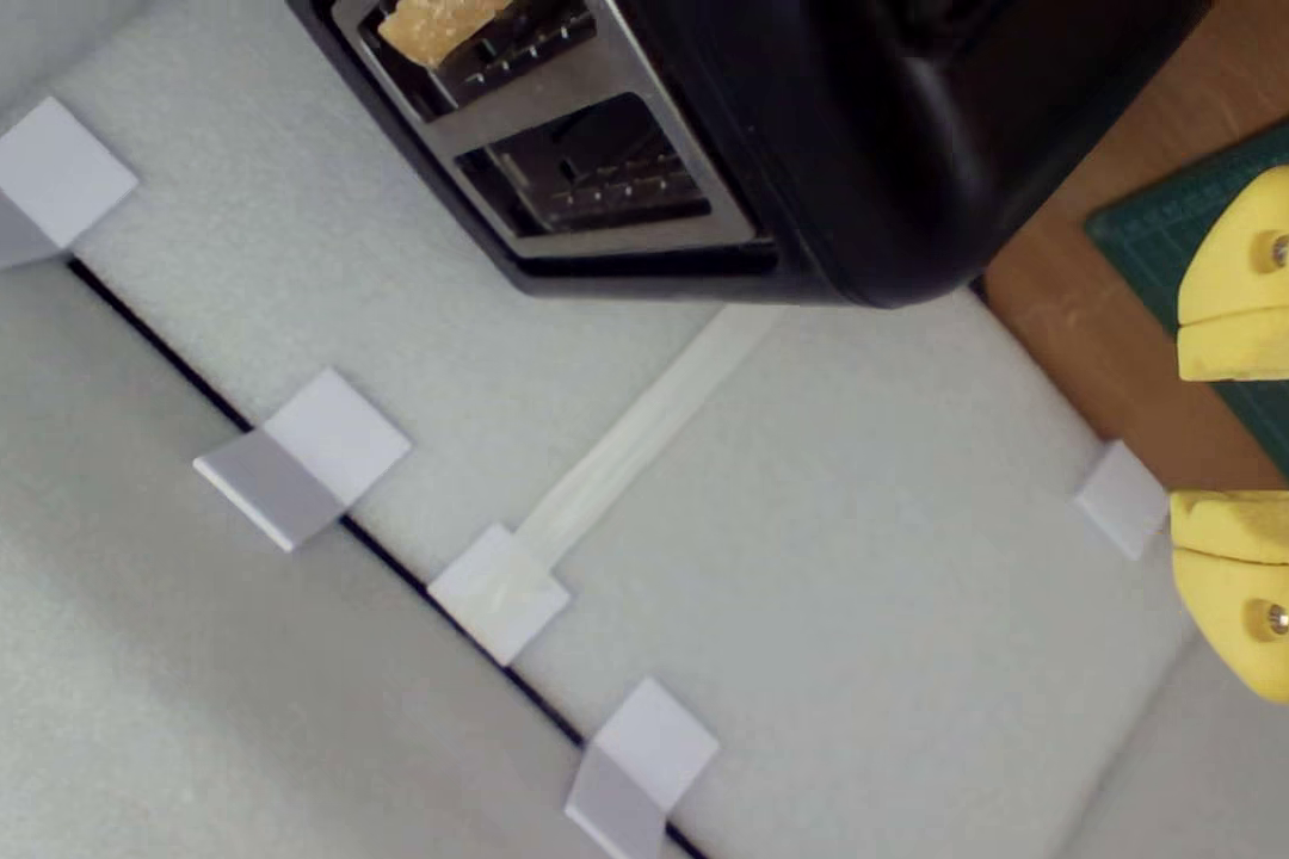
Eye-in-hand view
[request] Looking at the block at pixel (1123, 499), how wide is it (cm)? Number only.
[reply] 7.6
[request] How much distance separates the camera from the block at pixel (1123, 499) (cm)? Number only.
[reply] 73.5
